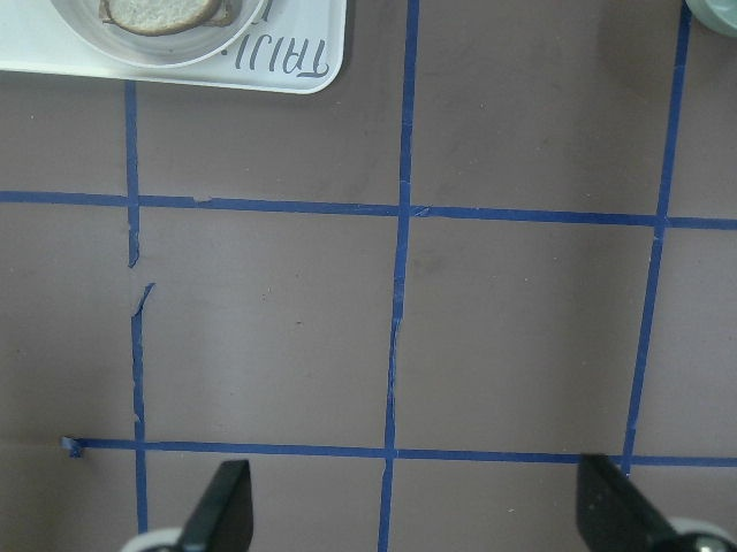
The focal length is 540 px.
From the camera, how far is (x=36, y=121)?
0.467 meters

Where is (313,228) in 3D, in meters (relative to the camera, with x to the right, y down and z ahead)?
(-0.052, -0.044, 0.487)

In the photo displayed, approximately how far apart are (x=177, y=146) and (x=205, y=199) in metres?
0.051

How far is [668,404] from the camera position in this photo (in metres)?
0.523

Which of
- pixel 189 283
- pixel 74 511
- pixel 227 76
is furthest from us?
pixel 74 511

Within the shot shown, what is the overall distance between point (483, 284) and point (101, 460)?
1.336 ft

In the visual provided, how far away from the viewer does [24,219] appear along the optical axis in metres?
0.479

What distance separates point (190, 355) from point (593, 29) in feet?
1.525

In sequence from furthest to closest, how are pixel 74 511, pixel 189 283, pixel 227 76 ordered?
pixel 74 511, pixel 189 283, pixel 227 76

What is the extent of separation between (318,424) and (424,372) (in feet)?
0.379

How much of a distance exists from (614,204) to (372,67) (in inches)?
9.84

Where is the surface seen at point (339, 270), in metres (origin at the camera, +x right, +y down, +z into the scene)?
(-0.029, -0.005, 0.495)

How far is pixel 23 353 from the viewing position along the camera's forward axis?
50.1 centimetres

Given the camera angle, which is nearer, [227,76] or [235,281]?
[227,76]

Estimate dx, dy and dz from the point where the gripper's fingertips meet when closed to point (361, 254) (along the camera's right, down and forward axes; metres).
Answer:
(-0.021, -0.077, 0.332)

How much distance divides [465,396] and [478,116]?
26.1 cm

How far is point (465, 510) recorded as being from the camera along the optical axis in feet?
1.771

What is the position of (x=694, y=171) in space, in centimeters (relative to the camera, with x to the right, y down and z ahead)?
(29.4, -9.5, 48.4)

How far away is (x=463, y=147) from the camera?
477mm

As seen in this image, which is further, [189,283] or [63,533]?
[63,533]

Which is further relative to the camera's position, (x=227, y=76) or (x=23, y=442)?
(x=23, y=442)

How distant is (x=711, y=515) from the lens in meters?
0.546

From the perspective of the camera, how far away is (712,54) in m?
0.466

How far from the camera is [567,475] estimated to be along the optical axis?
0.535 m

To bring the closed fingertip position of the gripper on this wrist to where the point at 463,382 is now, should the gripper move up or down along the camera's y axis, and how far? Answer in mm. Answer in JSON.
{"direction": "down", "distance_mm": 45}

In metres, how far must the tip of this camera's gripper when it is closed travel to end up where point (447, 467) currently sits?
0.399

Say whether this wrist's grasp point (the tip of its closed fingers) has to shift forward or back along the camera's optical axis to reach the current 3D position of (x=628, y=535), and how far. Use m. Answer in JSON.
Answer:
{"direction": "back", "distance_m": 0.045}
